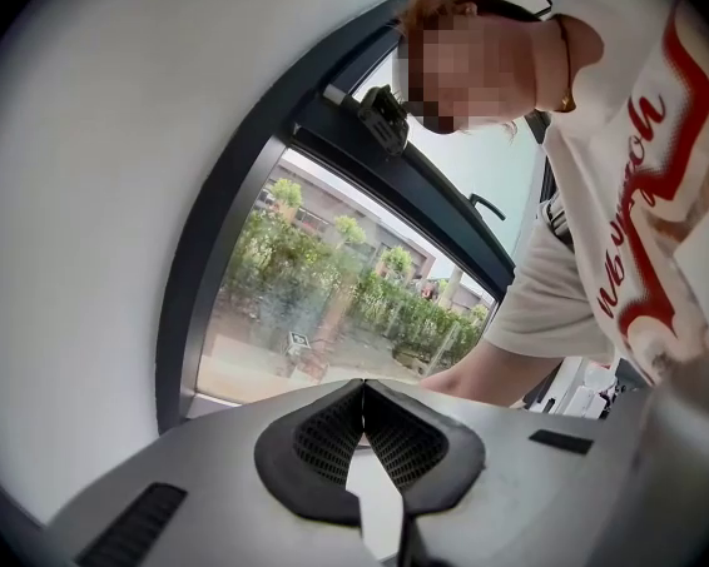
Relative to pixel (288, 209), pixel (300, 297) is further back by 0.060 m.
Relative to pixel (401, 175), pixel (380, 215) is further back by 0.107 m.
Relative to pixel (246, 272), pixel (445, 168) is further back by 0.055 m.
